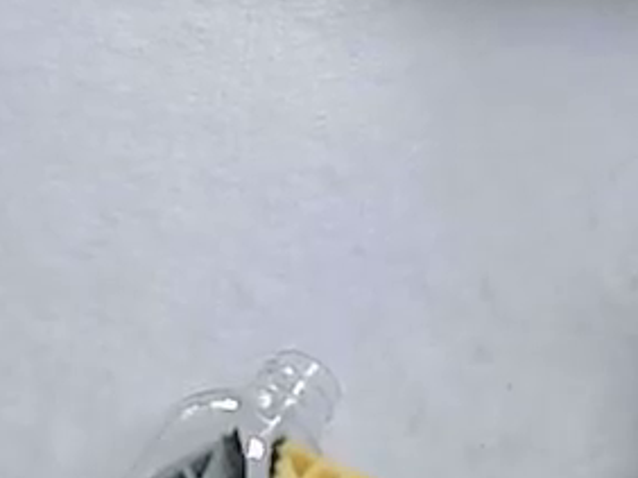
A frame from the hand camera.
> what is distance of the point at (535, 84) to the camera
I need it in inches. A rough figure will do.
14
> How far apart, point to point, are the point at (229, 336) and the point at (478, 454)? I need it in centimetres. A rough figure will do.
8
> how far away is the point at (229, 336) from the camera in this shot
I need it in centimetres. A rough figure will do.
28
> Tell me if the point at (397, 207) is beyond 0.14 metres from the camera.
Yes.
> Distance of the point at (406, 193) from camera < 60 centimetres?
Yes.
